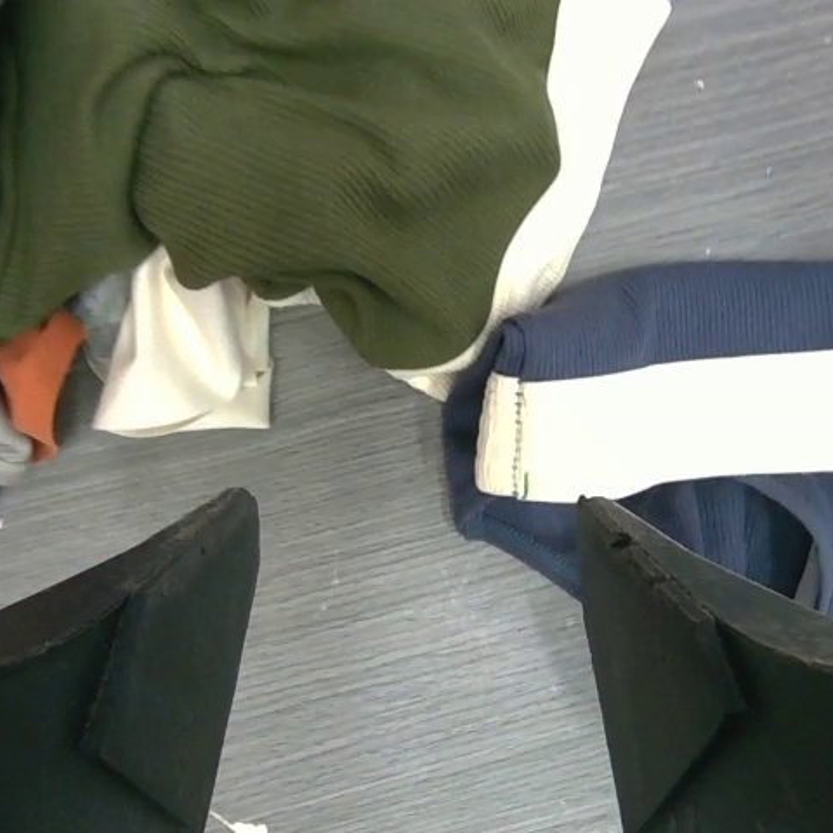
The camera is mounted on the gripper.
- lateral correction for the navy underwear at (802, 410): right: 11 cm
- forward gap from the jaw tips along the approach axis to the navy underwear at (802, 410): 6 cm
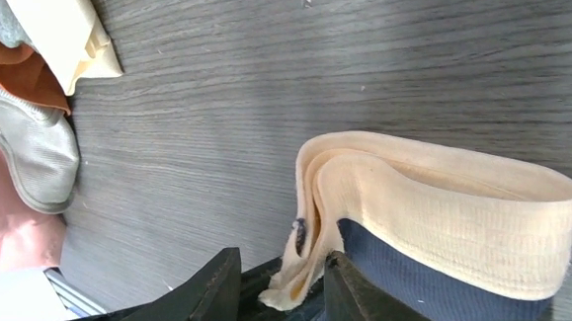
- lateral correction for the cream waistband at (457, 210): right: 5 cm
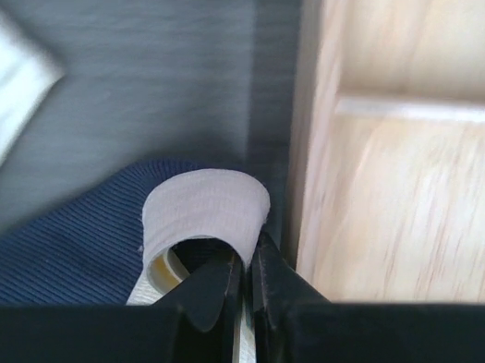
- lateral correction for the navy cloth at (52, 271): left: 7 cm
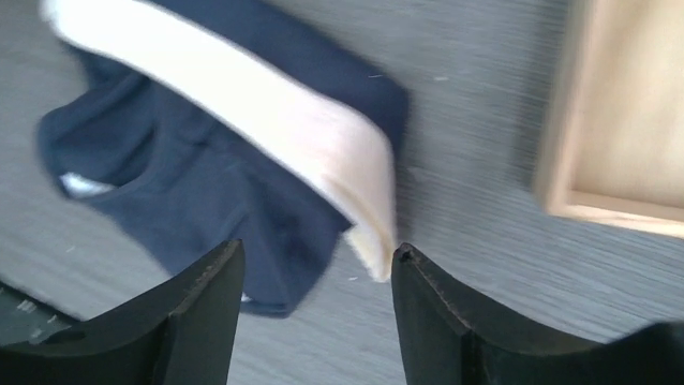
- lateral correction for the navy underwear at (196, 145): left: 7 cm
